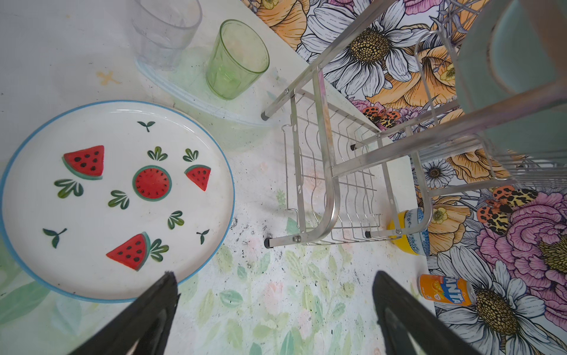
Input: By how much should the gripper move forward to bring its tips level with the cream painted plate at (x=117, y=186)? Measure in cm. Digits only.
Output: 12.8
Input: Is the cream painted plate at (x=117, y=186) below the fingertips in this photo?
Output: no
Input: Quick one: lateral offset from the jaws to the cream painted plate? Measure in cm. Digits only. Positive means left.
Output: +17.2
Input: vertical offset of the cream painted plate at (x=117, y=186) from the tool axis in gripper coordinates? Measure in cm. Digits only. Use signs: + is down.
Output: +2.4
